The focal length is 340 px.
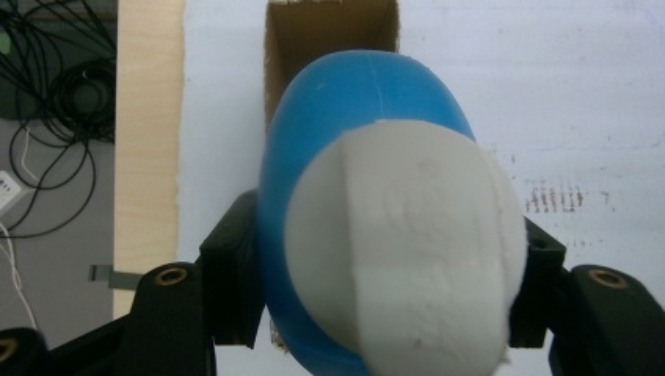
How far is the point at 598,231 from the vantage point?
41.2cm

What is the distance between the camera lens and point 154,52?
42.7 centimetres

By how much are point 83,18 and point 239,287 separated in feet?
4.423

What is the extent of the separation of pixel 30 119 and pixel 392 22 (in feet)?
4.172

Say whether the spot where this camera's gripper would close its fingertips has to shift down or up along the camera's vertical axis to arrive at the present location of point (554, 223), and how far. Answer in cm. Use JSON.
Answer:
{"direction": "down", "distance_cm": 3.5}

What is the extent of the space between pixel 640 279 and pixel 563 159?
0.565 feet

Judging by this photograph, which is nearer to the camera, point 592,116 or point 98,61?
point 592,116

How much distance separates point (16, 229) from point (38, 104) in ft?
1.296

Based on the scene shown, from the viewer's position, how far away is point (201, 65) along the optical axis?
1.376 feet

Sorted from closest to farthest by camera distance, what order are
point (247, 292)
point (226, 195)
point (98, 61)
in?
point (247, 292), point (226, 195), point (98, 61)

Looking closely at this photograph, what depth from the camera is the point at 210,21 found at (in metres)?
0.423

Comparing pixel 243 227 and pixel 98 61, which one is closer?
pixel 243 227

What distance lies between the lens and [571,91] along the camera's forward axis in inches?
16.56

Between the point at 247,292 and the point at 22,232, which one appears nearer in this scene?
the point at 247,292

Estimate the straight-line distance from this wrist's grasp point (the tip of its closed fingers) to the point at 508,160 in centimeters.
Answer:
36.5

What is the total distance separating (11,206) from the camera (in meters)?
1.052

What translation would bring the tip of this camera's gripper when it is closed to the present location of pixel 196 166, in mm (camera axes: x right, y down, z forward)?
(-174, -34, 298)

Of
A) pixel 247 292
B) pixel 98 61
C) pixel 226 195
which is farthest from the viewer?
pixel 98 61

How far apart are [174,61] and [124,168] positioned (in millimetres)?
147

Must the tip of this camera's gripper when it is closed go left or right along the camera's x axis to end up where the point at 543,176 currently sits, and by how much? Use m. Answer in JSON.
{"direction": "right", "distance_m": 0.248}

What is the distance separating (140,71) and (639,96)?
0.626 metres

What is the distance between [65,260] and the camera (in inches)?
41.13

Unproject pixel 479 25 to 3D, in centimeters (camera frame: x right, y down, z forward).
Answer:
(18.3, -20.4, 42.3)

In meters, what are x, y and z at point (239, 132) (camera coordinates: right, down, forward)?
(-0.114, -0.068, 0.413)

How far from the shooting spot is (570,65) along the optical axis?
0.422 meters

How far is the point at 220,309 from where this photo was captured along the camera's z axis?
2.89 inches

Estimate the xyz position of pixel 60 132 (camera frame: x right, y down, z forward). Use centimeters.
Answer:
(-84.7, -17.5, 104.8)
